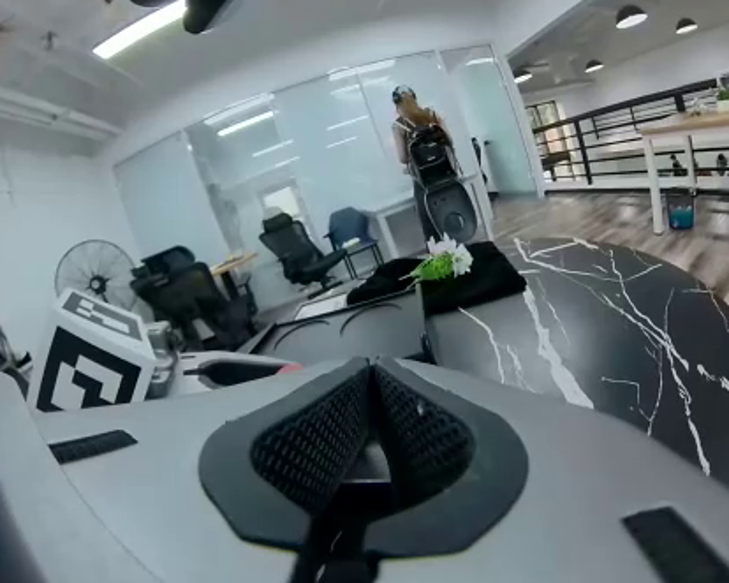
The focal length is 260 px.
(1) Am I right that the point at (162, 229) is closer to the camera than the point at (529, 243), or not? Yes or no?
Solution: no
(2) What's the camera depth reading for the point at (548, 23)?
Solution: It's 162 centimetres away.
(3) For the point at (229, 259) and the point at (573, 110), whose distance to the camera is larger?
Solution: The point at (573, 110) is further away.
